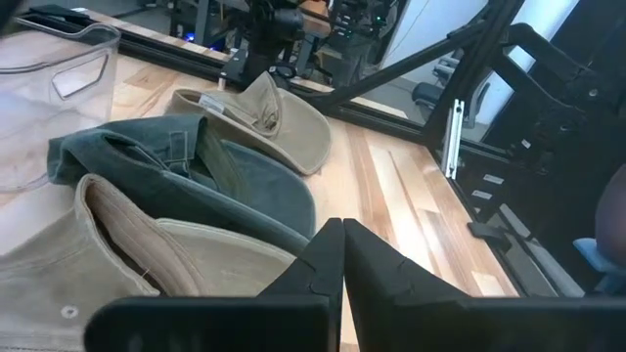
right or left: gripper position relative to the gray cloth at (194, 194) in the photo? right
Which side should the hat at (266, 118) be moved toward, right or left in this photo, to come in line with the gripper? right
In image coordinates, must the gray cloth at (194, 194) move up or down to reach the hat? up
